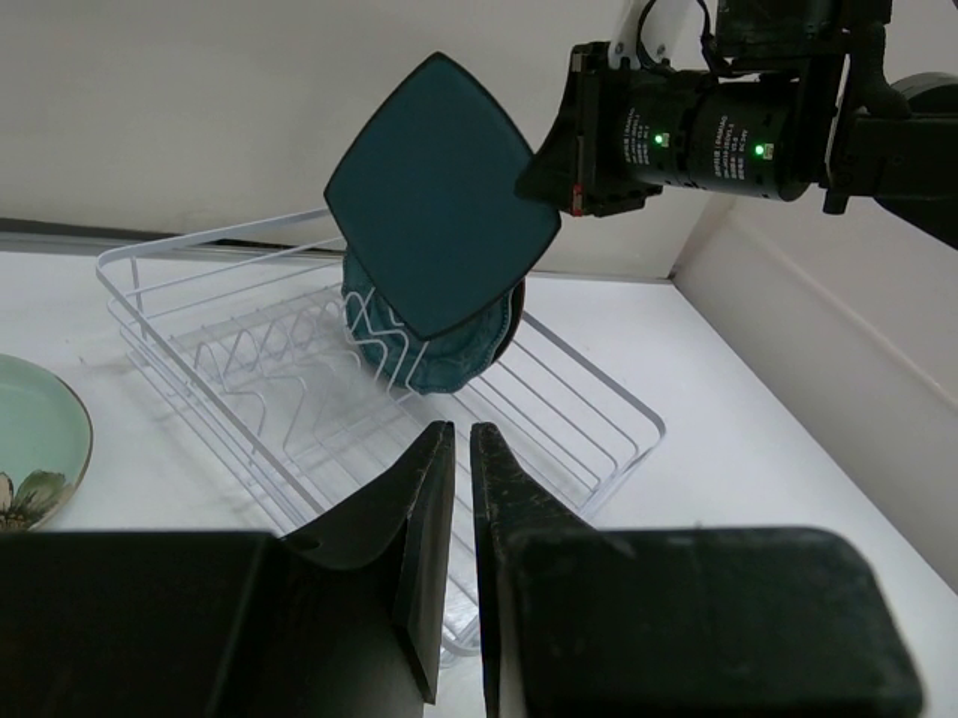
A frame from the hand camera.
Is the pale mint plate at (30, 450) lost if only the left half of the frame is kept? no
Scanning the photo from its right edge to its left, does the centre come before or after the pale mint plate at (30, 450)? before
